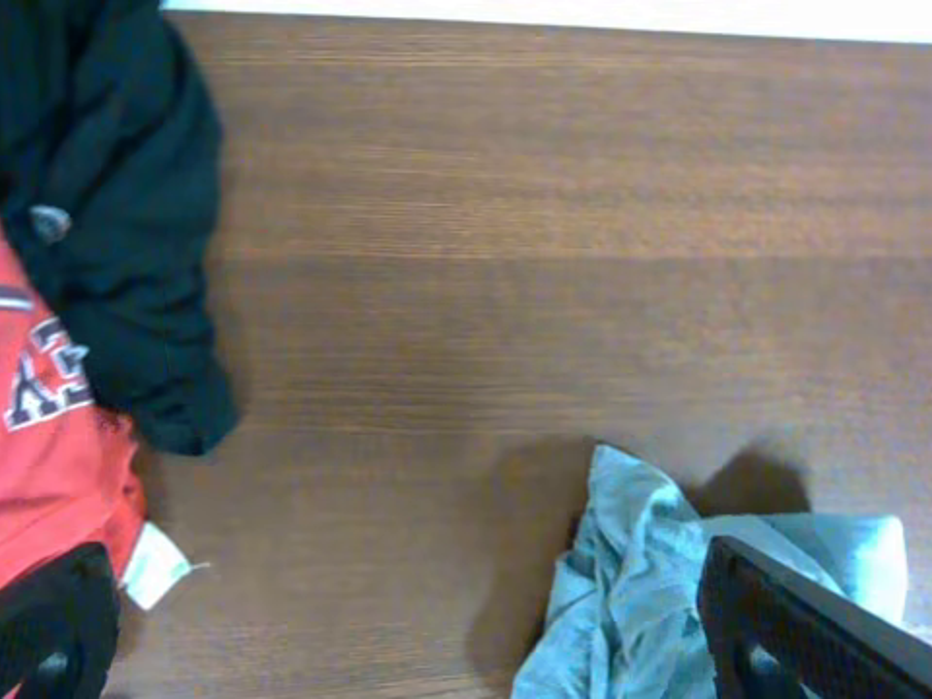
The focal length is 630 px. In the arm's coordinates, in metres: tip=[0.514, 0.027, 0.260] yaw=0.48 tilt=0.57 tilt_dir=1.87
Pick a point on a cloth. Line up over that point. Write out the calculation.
Cloth: at (620, 649)
Where the gripper would land: (357, 458)
Gap right in the image ≈ 0.136 m
Gap up in the image ≈ -0.096 m
Image right, in the arm's axes = (cos(yaw), sin(yaw)) = (cos(0.48), sin(0.48)) = (0.887, 0.462)
Image up, in the arm's axes = (-sin(yaw), cos(yaw)) = (-0.462, 0.887)
Move = gap right · image right + gap up · image up = 0.136 · (0.887, 0.462) + (-0.096) · (-0.462, 0.887) = (0.165, -0.022) m
New position = tip + move = (0.514, 0.027) + (0.165, -0.022) = (0.679, 0.005) m
Distance to move = √(0.165² + (-0.022)²) = 0.166 m
Lined up before moving (within 0.02 m)? 0.166 ≥ 0.02, so no
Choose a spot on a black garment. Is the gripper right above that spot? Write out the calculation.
Black garment: at (65, 78)
Where the gripper would land: (357, 458)
Gap right in the image ≈ -0.149 m
Gap up in the image ≈ 0.189 m
Image right, in the arm's axes = (cos(yaw), sin(yaw)) = (cos(0.48), sin(0.48)) = (0.887, 0.462)
Image up, in the arm's axes = (-sin(yaw), cos(yaw)) = (-0.462, 0.887)
Move = gap right · image right + gap up · image up = -0.149 · (0.887, 0.462) + 0.189 · (-0.462, 0.887) = (-0.219, 0.099) m
New position = tip + move = (0.514, 0.027) + (-0.219, 0.099) = (0.295, 0.126) m
Distance to move = √((-0.219)² + 0.099²) = 0.240 m
Lined up (within 0.02 m)? 0.240 ≥ 0.02, so no
